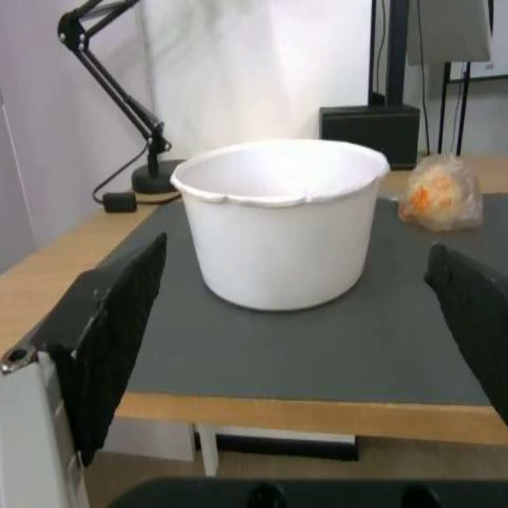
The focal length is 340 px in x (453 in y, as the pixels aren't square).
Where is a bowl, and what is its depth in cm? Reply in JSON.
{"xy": [285, 218], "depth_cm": 28.6}
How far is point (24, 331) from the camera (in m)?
0.331
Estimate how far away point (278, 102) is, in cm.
83.9
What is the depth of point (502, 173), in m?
0.645
